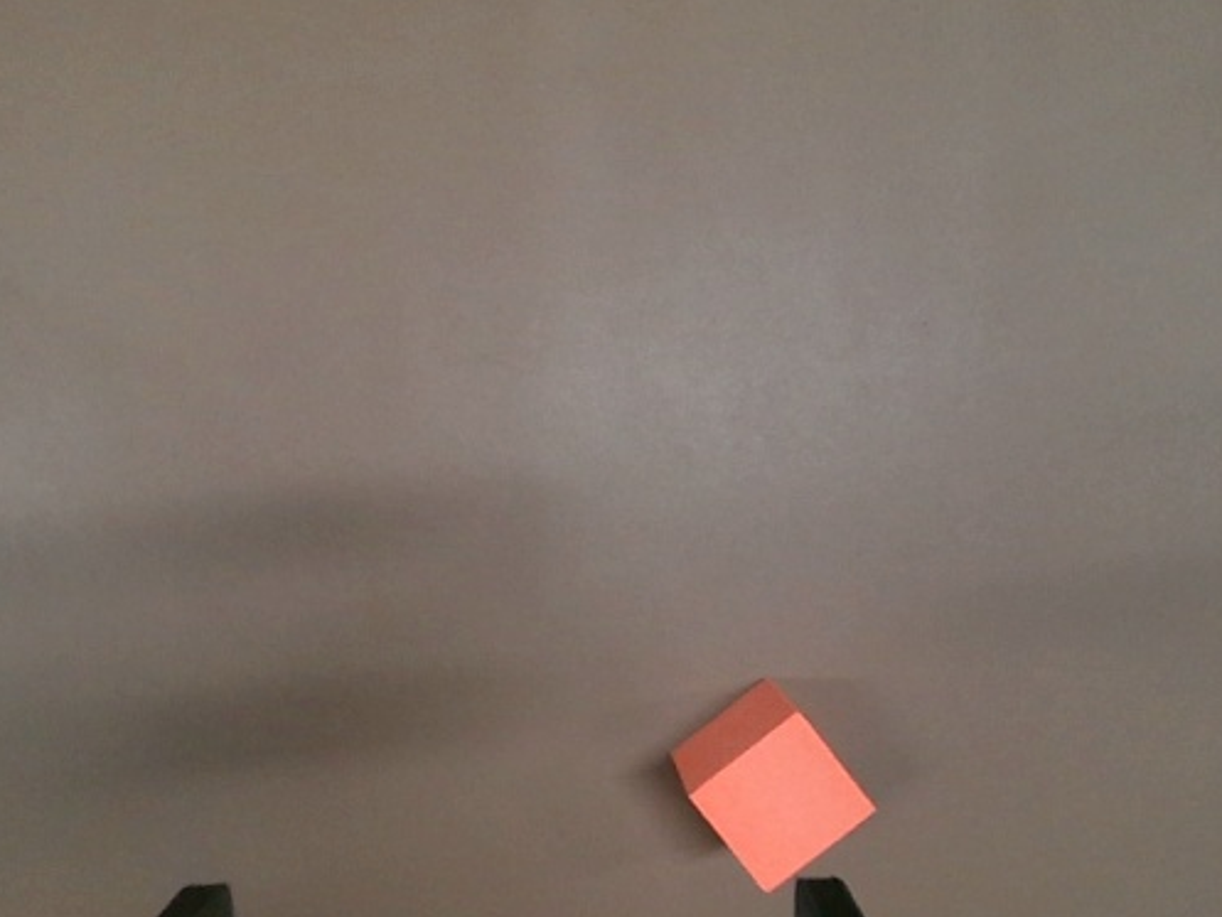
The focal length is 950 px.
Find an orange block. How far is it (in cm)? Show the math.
Position in the image: (763, 778)
Endpoints: (716, 719), (822, 851)
Apparent span = sqrt((822 - 716)^2 + (851 - 719)^2) = 169 px
Actual span: about 7.7 cm
Distance from the camera = focal length * actual span / apparent span = 950 * 7.7 / 169 = 43.3 cm
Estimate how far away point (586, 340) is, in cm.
45.2
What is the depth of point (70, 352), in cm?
43.9
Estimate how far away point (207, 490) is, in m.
0.45
